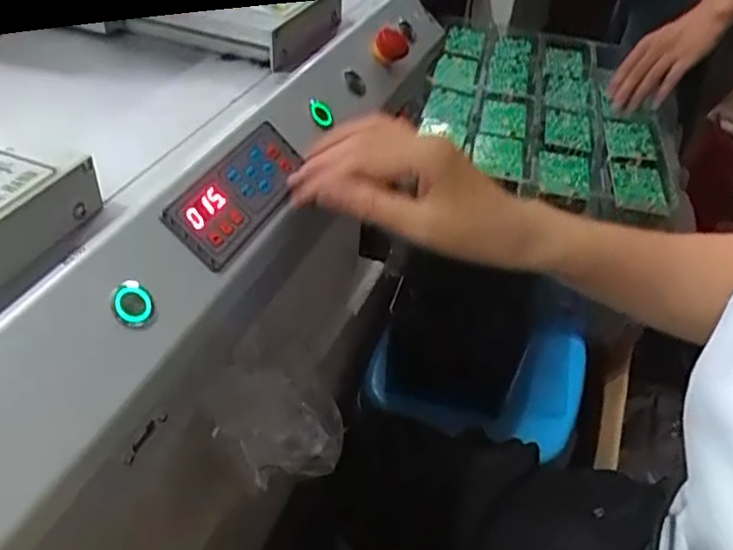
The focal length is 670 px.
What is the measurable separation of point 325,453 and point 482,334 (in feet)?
1.093

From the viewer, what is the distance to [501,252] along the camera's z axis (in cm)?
39.3

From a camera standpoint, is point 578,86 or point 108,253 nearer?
point 108,253

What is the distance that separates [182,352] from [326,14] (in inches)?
12.01

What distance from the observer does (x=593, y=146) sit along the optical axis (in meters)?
0.842

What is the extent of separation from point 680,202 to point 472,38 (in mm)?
462

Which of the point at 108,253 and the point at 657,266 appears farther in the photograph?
the point at 657,266

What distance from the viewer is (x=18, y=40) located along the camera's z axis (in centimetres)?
46.8

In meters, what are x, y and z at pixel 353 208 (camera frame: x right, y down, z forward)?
(-0.008, -0.038, 0.385)

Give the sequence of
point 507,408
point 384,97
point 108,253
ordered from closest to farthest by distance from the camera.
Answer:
1. point 108,253
2. point 384,97
3. point 507,408

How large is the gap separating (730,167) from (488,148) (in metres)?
0.718

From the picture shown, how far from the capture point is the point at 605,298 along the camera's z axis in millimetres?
444

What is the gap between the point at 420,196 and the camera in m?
0.381

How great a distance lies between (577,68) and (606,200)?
34.6 centimetres

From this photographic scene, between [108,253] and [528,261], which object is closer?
[108,253]

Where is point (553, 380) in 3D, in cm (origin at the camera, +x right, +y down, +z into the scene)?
(23.0, 12.9, 82.0)

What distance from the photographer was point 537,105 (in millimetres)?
908

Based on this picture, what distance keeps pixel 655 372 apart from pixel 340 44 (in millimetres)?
734

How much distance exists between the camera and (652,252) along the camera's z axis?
1.506 ft

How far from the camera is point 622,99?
0.908 meters

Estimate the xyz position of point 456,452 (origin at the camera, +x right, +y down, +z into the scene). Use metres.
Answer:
(0.103, 0.203, 0.763)

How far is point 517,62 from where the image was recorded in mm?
1007

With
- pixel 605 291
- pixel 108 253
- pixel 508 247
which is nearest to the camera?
pixel 108 253
